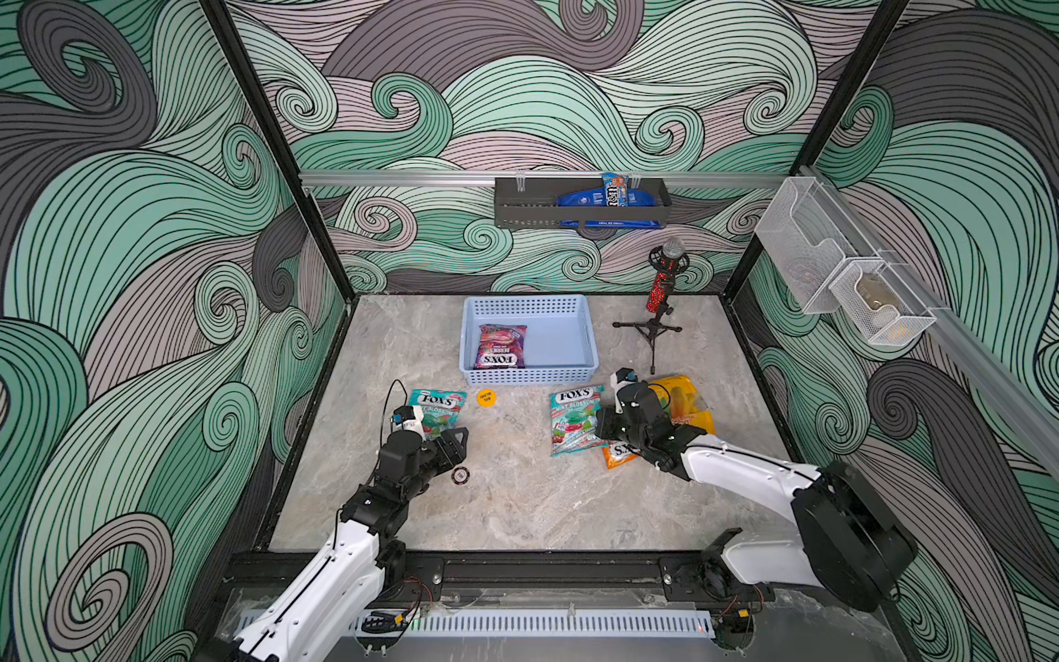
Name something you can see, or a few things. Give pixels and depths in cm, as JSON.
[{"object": "blue package in shelf", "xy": [589, 197], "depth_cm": 94.9}, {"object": "white slotted cable duct", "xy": [358, 624], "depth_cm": 70.7}, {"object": "small snack packet in shelf", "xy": [616, 185], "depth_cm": 92.4}, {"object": "small clear bin with contents", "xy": [870, 293], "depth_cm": 68.9}, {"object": "black base mounting rail", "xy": [481, 580], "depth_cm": 76.0}, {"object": "red microphone on tripod", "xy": [667, 261], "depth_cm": 97.7}]
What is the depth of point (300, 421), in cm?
101.3
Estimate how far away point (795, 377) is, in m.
0.988
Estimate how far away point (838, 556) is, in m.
0.421
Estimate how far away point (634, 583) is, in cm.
75.5
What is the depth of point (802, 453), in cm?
96.1
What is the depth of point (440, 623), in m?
0.708
